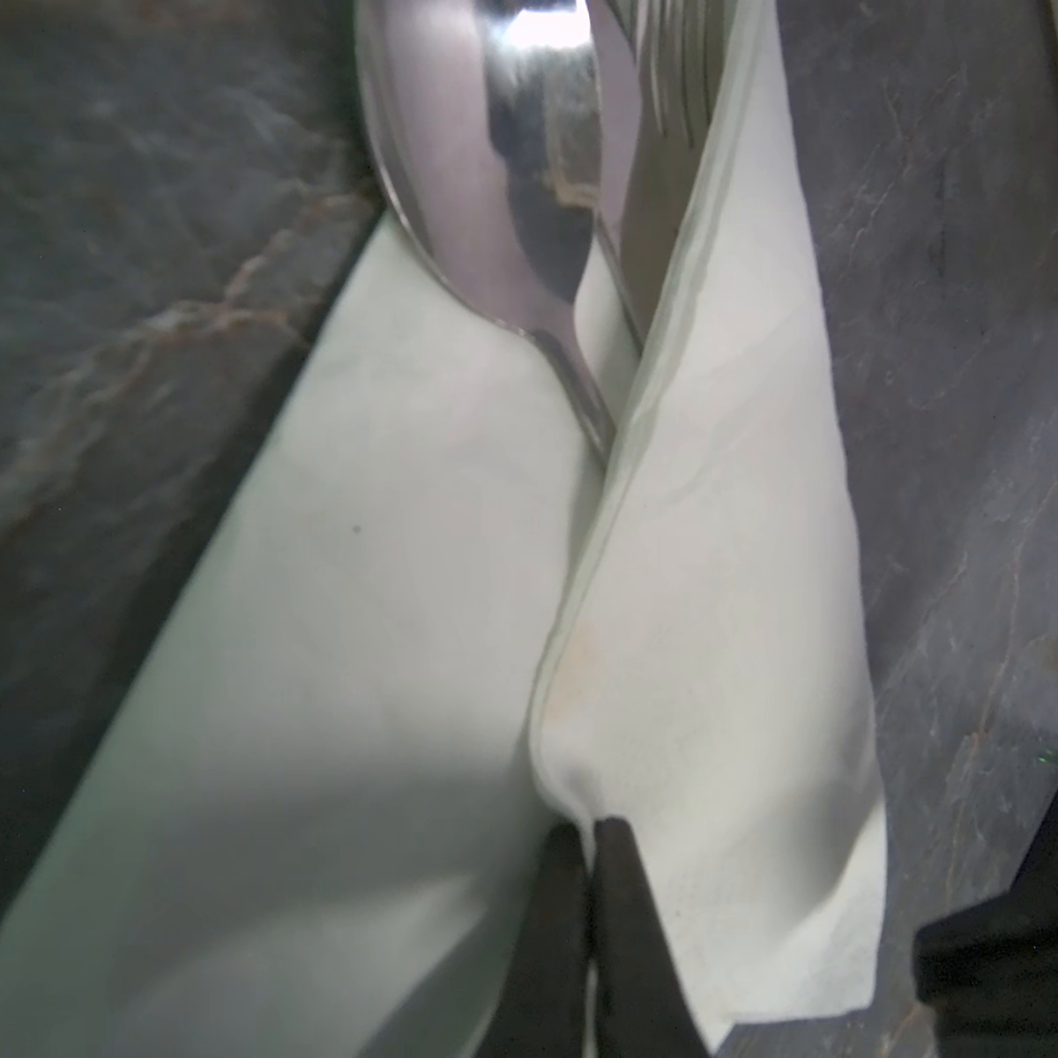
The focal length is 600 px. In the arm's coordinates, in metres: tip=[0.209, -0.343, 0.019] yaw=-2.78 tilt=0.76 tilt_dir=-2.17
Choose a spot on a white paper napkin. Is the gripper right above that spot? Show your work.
White paper napkin: at (280, 879)
Going straight down, the gripper lands at: (551, 850)
Gap right in the image ~ -0.041 m
Gap up in the image ~ 0.013 m, ignoring height (the point only appears below the landing spot because of the viewpoint)
Image right, in the arm's axes = (cos(yaw), sin(yaw)) = (cos(-2.78), sin(-2.78)) = (-0.935, -0.354)
Image up, in the arm's axes = (-sin(yaw), cos(yaw)) = (0.354, -0.935)
Move = gap right * image right + gap up * image up = -0.041 * (-0.935, -0.354) + 0.013 * (0.354, -0.935) = (0.043, 0.002) m
Goal = tip + move = (0.209, -0.343) + (0.043, 0.002) = (0.252, -0.341) m
Length of the move = sqrt(0.043**2 + 0.002**2) = 0.043 m
Lined up (within 0.02 m)? 0.043 >= 0.02, so no
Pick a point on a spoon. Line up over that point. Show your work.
Spoon: at (480, 93)
Going straight down, the gripper lands at: (551, 850)
Gap right in the image ~ -0.017 m
Gap up in the image ~ 0.102 m
Image right, in the arm's axes = (cos(yaw), sin(yaw)) = (cos(-2.78), sin(-2.78)) = (-0.935, -0.354)
Image up, in the arm's axes = (-sin(yaw), cos(yaw)) = (0.354, -0.935)
Move = gap right * image right + gap up * image up = -0.017 * (-0.935, -0.354) + 0.102 * (0.354, -0.935) = (0.052, -0.089) m
Goal = tip + move = (0.209, -0.343) + (0.052, -0.089) = (0.261, -0.432) m
Length of the move = sqrt(0.052**2 + (-0.089)**2) = 0.103 m
Lined up before moving (within 0.02 m)? 0.103 >= 0.02, so no
